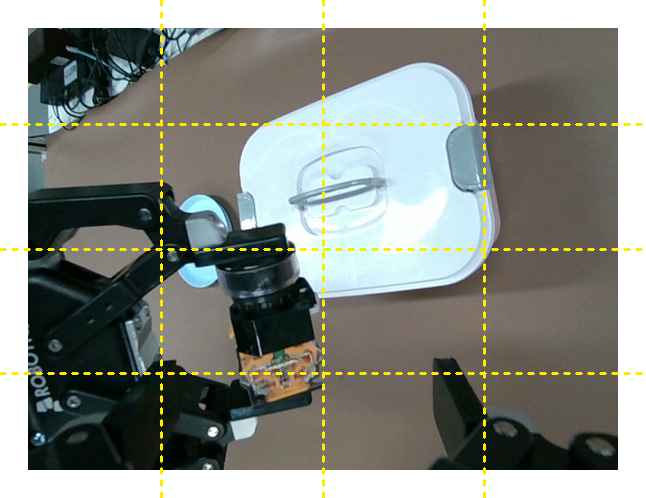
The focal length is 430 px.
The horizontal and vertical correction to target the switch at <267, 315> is 0.7 inches to the left and 0.5 inches up.
